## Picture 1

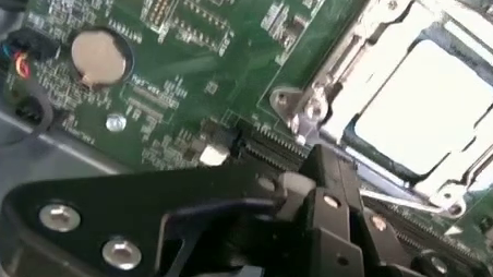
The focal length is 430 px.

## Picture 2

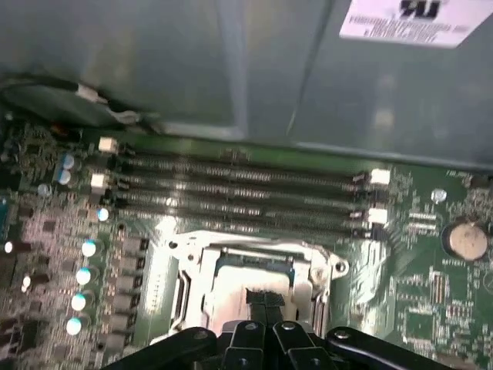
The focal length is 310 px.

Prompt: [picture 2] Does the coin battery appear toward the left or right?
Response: right

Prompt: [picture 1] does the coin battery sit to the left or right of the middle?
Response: left

